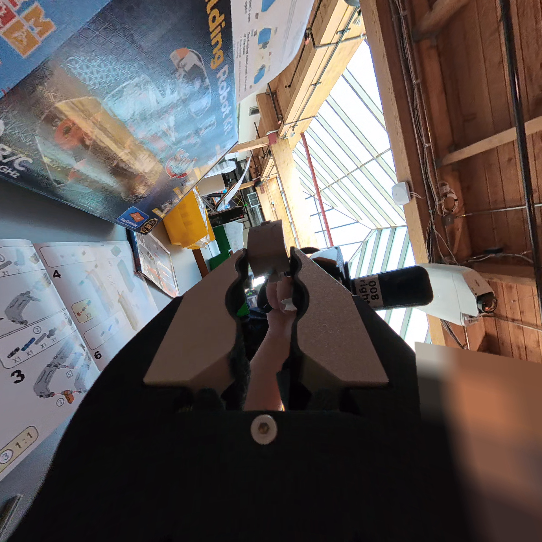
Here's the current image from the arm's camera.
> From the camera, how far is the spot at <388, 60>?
Maybe 2.28 m.
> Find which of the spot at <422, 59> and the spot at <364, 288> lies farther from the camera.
Looks like the spot at <422, 59>.
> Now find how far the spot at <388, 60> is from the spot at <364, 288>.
My estimate is 3.11 m.
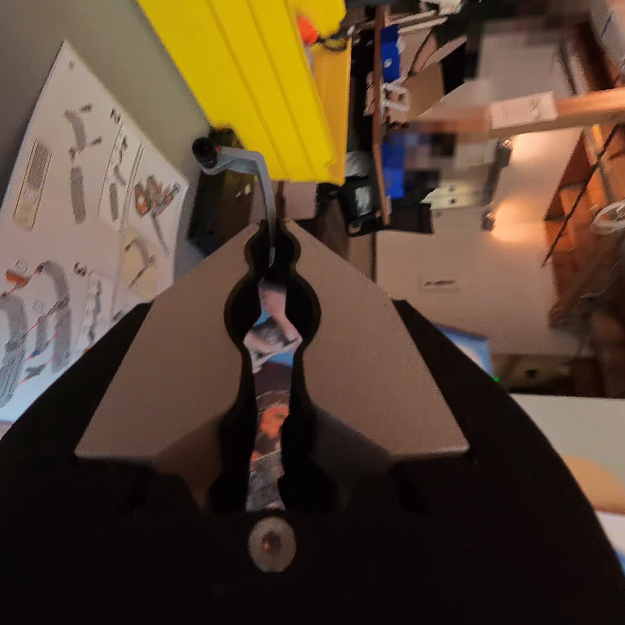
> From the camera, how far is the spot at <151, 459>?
Maybe 0.07 m.
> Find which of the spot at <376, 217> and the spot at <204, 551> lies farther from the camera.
Looks like the spot at <376, 217>.
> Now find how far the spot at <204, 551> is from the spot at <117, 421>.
My estimate is 0.03 m.
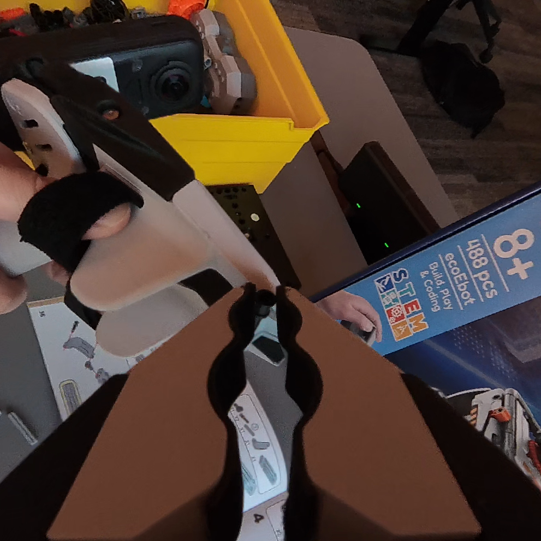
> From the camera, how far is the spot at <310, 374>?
Maybe 0.10 m.
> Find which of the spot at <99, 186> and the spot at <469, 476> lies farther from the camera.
Looks like the spot at <99, 186>.
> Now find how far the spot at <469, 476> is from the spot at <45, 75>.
My estimate is 0.19 m.
